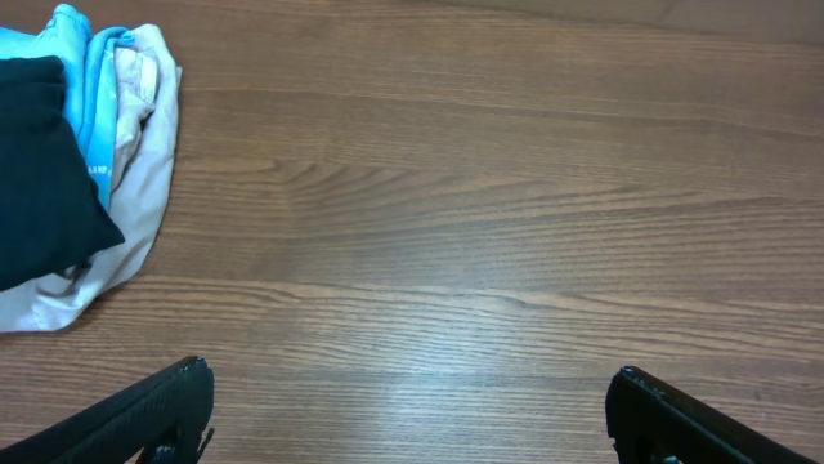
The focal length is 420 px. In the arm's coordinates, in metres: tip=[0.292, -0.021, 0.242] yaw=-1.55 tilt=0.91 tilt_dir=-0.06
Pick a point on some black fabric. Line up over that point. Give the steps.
Black fabric: pixel (58, 227)
Spot straight below the gripper: (373, 418)
Offset right in the picture ≈ -0.201 m
Offset up in the picture ≈ 0.100 m
Picture right, in the arm's axes = (cos(yaw), sin(yaw)) = (cos(-1.55), sin(-1.55)) = (0.021, -1.000)
Picture up, in the arm's axes = (-sin(yaw), cos(yaw)) = (1.000, 0.021)
Move = offset right · picture right + offset up · picture up = -0.201 · (0.021, -1.000) + 0.100 · (1.000, 0.021) = (0.096, 0.203) m
New position = tip + move = (0.292, -0.021) + (0.096, 0.203) = (0.388, 0.182) m
Length of the move = √(0.096² + 0.203²) = 0.225 m
Lined up before moving (within 0.02 m)? 0.225 ≥ 0.02, so no
